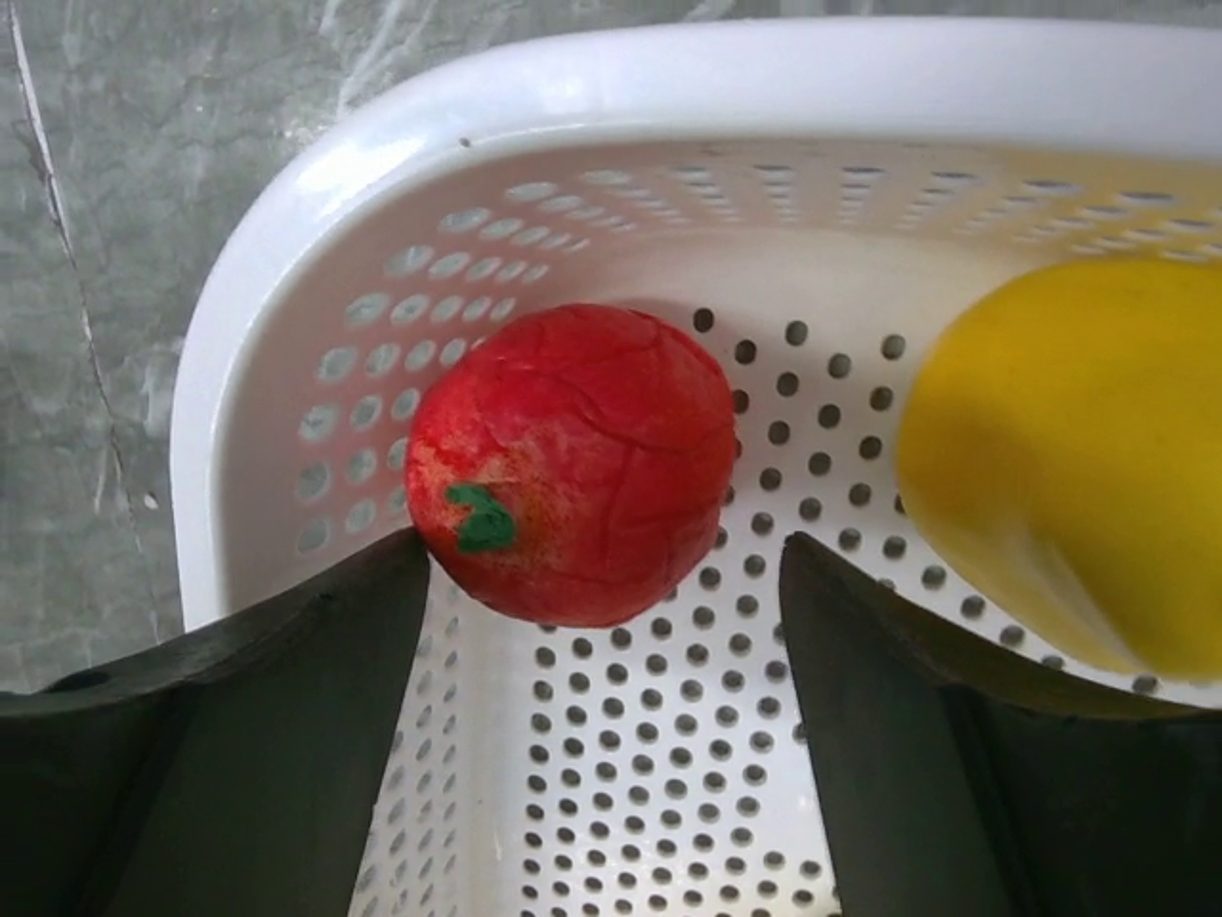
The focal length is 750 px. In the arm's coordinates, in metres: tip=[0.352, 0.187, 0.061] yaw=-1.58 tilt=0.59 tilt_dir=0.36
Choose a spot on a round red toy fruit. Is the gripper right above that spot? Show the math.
Round red toy fruit: pixel (569, 453)
Where the gripper would land: (599, 547)
Gap right in the image ~ 0.001 m
Gap up in the image ~ 0.026 m
Image right, in the arm's axes = (cos(yaw), sin(yaw)) = (cos(-1.58), sin(-1.58)) = (-0.009, -1.000)
Image up, in the arm's axes = (-sin(yaw), cos(yaw)) = (1.000, -0.009)
Move = gap right * image right + gap up * image up = 0.001 * (-0.009, -1.000) + 0.026 * (1.000, -0.009) = (0.026, -0.001) m
New position = tip + move = (0.352, 0.187) + (0.026, -0.001) = (0.378, 0.186) m
Distance to move = sqrt(0.026**2 + (-0.001)**2) = 0.026 m
Lined up (within 0.02 m)? 0.026 >= 0.02, so no
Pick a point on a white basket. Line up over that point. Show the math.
White basket: pixel (799, 190)
Where the gripper would land: (599, 547)
Gap right in the image ~ 0.034 m
Gap up in the image ~ 0.067 m
Image right, in the arm's axes = (cos(yaw), sin(yaw)) = (cos(-1.58), sin(-1.58)) = (-0.009, -1.000)
Image up, in the arm's axes = (-sin(yaw), cos(yaw)) = (1.000, -0.009)
Move = gap right * image right + gap up * image up = 0.034 * (-0.009, -1.000) + 0.067 * (1.000, -0.009) = (0.067, -0.035) m
New position = tip + move = (0.352, 0.187) + (0.067, -0.035) = (0.419, 0.152) m
Distance to move = sqrt(0.067**2 + (-0.035)**2) = 0.076 m
Already lined up (within 0.02 m)? 0.076 >= 0.02, so no
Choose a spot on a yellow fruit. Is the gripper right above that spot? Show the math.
Yellow fruit: pixel (1062, 425)
Where the gripper would land: (599, 547)
Gap right in the image ~ 0.074 m
Gap up in the image ~ 0.035 m
Image right, in the arm's axes = (cos(yaw), sin(yaw)) = (cos(-1.58), sin(-1.58)) = (-0.009, -1.000)
Image up, in the arm's axes = (-sin(yaw), cos(yaw)) = (1.000, -0.009)
Move = gap right * image right + gap up * image up = 0.074 * (-0.009, -1.000) + 0.035 * (1.000, -0.009) = (0.034, -0.074) m
New position = tip + move = (0.352, 0.187) + (0.034, -0.074) = (0.386, 0.113) m
Distance to move = sqrt(0.034**2 + (-0.074)**2) = 0.081 m
Lined up (within 0.02 m)? 0.081 >= 0.02, so no
